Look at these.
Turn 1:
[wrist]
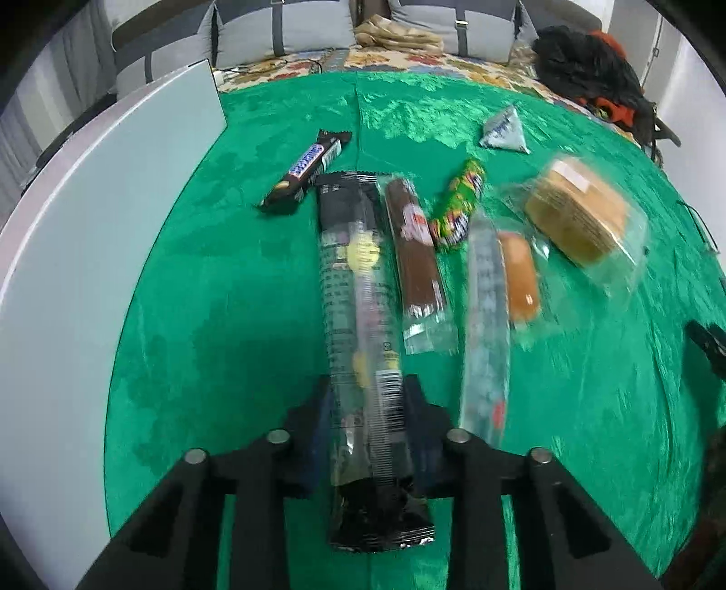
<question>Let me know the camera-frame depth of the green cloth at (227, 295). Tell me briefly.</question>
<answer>Roughly 15.1 cm from the viewpoint.</answer>
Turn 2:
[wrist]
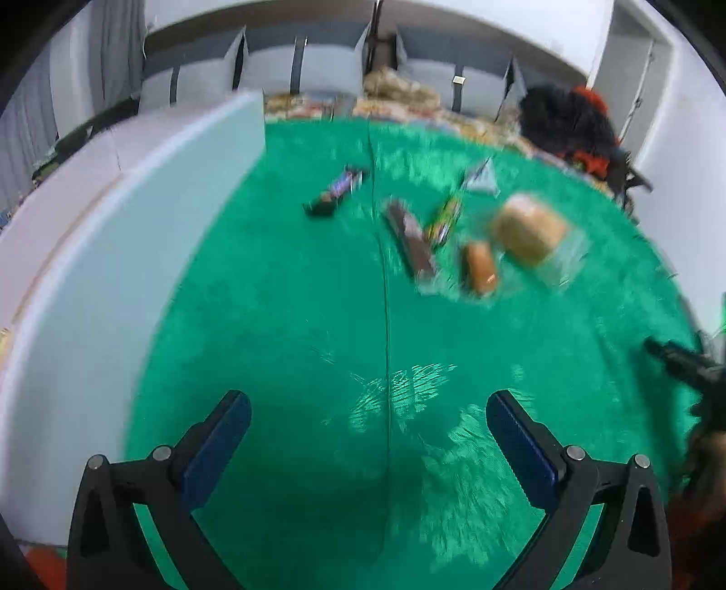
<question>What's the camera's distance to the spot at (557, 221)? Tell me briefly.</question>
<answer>Roughly 23.8 cm.</answer>
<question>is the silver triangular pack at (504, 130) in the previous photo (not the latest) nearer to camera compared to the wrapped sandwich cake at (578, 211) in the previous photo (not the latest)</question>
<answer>No</answer>
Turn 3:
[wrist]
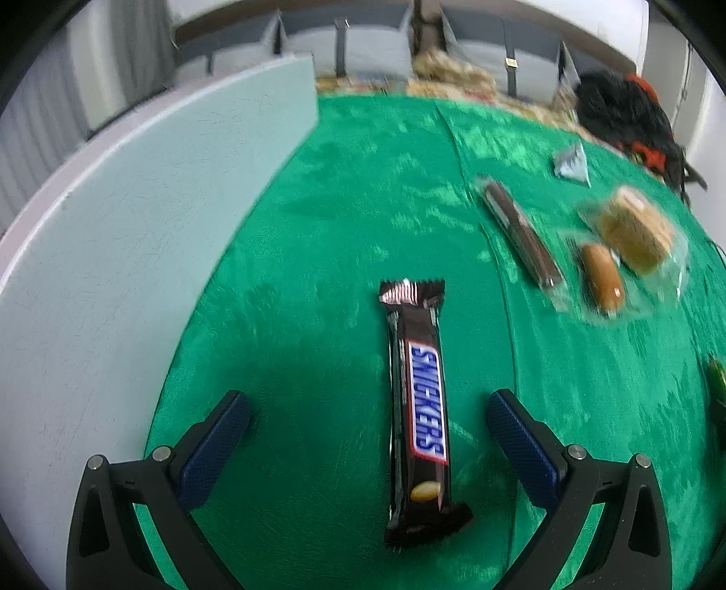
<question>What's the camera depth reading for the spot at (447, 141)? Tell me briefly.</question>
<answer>It's about 25.7 cm away.</answer>
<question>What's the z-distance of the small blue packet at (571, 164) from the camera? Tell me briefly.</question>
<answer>Around 21.8 cm.</answer>
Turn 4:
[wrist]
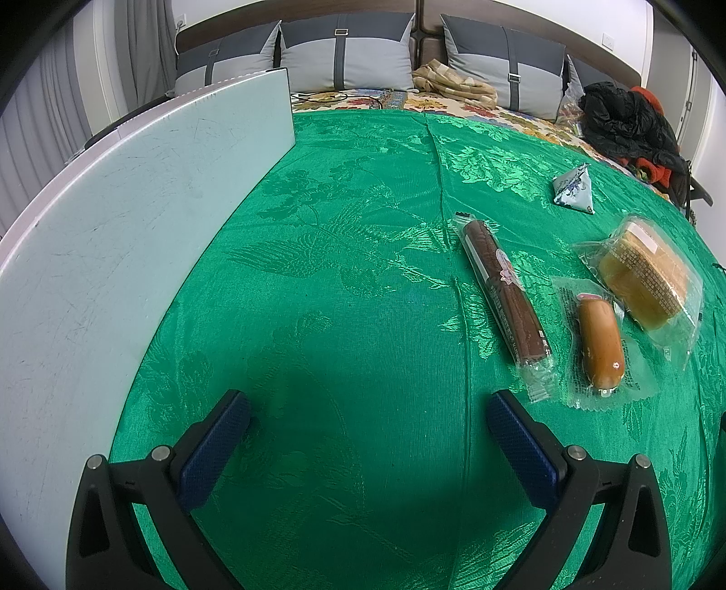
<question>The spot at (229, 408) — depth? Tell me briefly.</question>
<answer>It's about 9.3 cm away.</answer>
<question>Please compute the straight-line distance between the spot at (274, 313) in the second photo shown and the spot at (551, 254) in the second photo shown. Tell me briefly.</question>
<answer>Best guess: 24.9 cm.</answer>
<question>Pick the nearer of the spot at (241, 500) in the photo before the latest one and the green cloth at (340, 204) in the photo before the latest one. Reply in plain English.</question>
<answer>The spot at (241, 500) in the photo before the latest one.</answer>
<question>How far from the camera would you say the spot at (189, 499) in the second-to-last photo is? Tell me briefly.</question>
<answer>I'd say 5.5 cm.</answer>
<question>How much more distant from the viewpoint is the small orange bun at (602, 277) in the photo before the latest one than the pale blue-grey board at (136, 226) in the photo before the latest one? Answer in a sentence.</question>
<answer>The small orange bun at (602, 277) in the photo before the latest one is 4.9 cm farther back.</answer>
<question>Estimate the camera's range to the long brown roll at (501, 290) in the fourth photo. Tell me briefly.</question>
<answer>Estimated at 13.2 cm.</answer>
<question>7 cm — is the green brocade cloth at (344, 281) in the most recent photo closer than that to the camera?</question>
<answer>No</answer>
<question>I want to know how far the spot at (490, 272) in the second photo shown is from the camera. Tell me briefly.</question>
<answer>That's 21.8 cm.</answer>
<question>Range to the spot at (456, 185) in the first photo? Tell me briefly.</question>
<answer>That's 16.2 cm.</answer>
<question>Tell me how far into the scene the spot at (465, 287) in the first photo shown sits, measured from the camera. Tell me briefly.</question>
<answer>Depth: 15.1 cm.</answer>
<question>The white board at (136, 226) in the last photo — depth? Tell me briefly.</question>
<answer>Somewhere near 10.4 cm.</answer>
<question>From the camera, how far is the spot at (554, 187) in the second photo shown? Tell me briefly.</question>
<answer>Estimated at 42.3 cm.</answer>
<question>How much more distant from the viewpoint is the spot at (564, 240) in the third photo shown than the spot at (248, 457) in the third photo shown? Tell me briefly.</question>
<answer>Something like 7.1 cm.</answer>
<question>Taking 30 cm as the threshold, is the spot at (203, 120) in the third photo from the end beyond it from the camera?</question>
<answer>No</answer>
